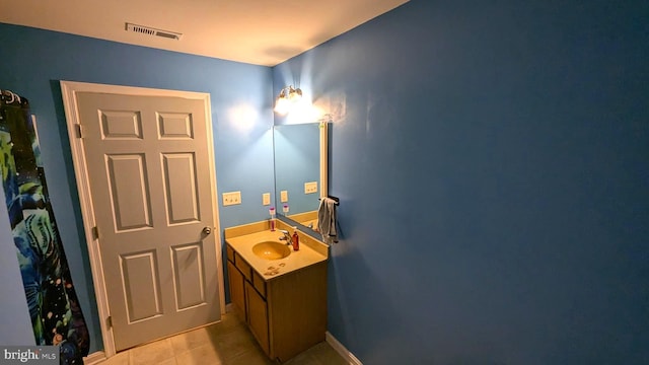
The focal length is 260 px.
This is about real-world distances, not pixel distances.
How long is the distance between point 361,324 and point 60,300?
5.84 ft

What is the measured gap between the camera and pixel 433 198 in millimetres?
1294

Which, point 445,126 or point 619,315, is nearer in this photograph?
point 619,315

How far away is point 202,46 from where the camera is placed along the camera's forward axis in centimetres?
194

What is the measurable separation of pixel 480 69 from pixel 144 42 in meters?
2.18

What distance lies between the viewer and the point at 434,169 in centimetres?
127

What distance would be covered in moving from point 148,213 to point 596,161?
2648 mm

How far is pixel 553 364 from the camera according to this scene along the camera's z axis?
94cm

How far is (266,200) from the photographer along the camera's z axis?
8.76 ft

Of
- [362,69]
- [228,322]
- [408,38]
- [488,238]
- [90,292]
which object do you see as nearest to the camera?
[488,238]

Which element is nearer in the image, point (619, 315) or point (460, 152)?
point (619, 315)

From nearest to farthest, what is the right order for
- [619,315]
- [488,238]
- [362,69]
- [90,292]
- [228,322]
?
[619,315]
[488,238]
[362,69]
[90,292]
[228,322]

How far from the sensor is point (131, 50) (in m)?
1.89

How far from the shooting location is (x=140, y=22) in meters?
1.55

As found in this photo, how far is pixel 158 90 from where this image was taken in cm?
202

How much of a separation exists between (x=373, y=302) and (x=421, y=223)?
70 centimetres

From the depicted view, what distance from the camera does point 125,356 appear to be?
6.75 feet

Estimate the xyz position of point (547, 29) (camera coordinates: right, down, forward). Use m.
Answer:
(0.76, -0.52, 0.87)

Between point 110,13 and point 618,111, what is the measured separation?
90.5 inches

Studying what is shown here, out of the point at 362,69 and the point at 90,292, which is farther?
the point at 90,292

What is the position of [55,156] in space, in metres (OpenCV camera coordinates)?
(-1.84, -0.18, 1.74)

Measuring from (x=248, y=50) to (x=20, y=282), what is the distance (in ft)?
6.11

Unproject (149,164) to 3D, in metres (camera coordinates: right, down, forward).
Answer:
(-1.39, -0.14, 2.03)
